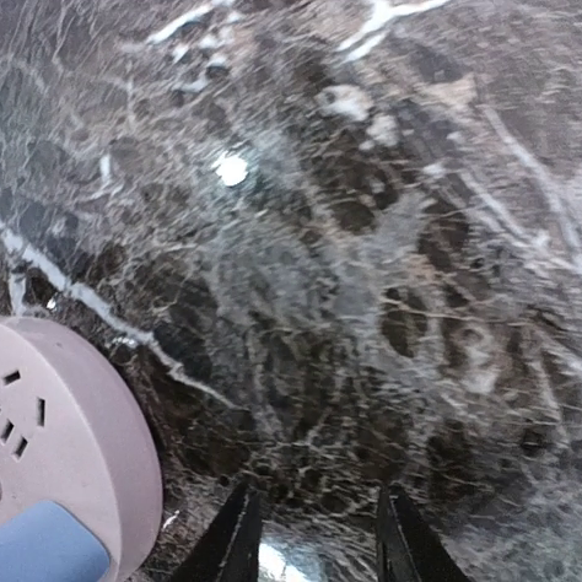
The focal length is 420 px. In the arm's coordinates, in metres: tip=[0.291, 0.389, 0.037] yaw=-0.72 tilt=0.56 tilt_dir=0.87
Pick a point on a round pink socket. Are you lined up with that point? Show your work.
Round pink socket: at (42, 422)
Where the gripper would land: (321, 476)
Offset right in the image ≈ -0.074 m
Offset up in the image ≈ 0.016 m
Image right, in the arm's axes = (cos(yaw), sin(yaw)) = (cos(-0.72), sin(-0.72)) = (0.752, -0.659)
Image up, in the arm's axes = (-sin(yaw), cos(yaw)) = (0.659, 0.752)
Move = offset right * image right + offset up * image up = -0.074 * (0.752, -0.659) + 0.016 * (0.659, 0.752) = (-0.045, 0.061) m
Goal = tip + move = (0.291, 0.389) + (-0.045, 0.061) = (0.246, 0.450) m
Length of the move = sqrt((-0.045)^2 + 0.061^2) = 0.076 m
Lined up (within 0.02 m)? 0.076 >= 0.02, so no
